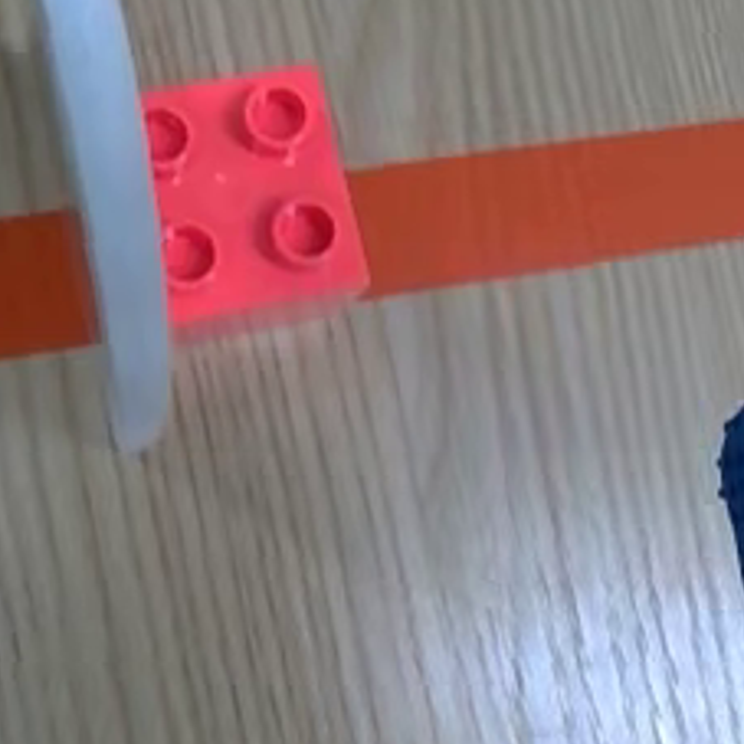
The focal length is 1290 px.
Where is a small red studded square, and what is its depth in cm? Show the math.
Position in the image: (257, 204)
Endpoints: (233, 80), (273, 320)
Apparent span = sqrt((273 - 233)^2 + (320 - 80)^2) = 243 px
Physical span ≈ 3.3 cm
Distance from the camera = focal length * physical span / apparent span = 1290 * 3.3 / 243 = 17.5 cm
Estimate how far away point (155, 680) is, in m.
0.182
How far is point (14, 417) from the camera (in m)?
0.183
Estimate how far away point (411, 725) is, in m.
0.190
